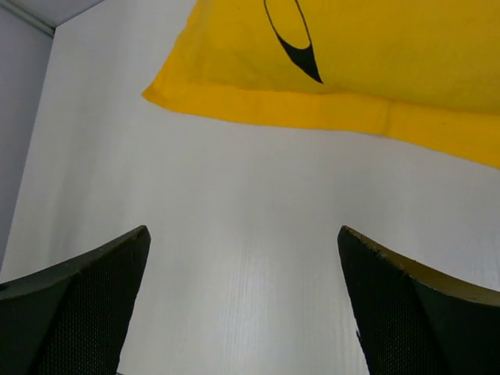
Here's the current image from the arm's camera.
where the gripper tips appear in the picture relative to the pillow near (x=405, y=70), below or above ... Below.
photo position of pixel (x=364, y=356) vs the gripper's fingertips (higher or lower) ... Lower.
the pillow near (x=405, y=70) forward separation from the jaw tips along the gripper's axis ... 16.2 centimetres.
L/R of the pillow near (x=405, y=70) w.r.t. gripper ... Right.
